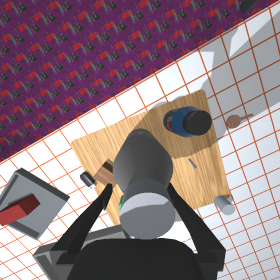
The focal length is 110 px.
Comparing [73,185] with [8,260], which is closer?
[73,185]

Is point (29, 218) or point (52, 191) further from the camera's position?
point (29, 218)

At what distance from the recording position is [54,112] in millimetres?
1119

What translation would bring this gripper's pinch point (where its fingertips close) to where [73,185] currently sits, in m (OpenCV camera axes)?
(-0.149, 0.033, 0.085)

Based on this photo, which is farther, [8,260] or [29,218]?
[8,260]

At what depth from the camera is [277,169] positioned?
0.802ft

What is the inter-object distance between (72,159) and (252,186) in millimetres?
414

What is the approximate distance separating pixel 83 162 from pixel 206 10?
5.213ft

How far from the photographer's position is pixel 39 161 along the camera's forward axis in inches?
9.11

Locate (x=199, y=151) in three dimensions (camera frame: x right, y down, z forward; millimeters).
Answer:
(127, 24, 231)

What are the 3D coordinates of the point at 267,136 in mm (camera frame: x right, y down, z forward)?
(271, -8, 228)

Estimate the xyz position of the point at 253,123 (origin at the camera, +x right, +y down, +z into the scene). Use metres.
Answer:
(0.235, -0.035, 0.222)

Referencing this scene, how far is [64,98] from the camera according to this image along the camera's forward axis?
109.4cm

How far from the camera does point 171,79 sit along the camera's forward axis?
203mm

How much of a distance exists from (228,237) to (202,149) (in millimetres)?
259

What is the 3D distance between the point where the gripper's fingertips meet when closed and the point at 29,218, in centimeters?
30.5

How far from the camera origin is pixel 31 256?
0.284 meters

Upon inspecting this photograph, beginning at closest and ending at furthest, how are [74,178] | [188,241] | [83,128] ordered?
1. [83,128]
2. [74,178]
3. [188,241]

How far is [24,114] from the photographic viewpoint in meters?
1.118

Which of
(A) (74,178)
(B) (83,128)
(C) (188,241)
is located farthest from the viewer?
(C) (188,241)

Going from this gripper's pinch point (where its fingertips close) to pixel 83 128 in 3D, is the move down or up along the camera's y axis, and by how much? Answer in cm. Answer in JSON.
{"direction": "up", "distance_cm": 9.4}

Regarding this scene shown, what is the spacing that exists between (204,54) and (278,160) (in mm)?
282

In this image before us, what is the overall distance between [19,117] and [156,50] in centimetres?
155.5

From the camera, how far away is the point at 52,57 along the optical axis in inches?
40.07

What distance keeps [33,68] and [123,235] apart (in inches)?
61.27

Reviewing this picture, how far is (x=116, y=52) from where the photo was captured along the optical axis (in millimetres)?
1018

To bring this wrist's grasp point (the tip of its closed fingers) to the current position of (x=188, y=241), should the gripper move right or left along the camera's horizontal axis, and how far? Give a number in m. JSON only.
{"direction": "right", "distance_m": 0.128}
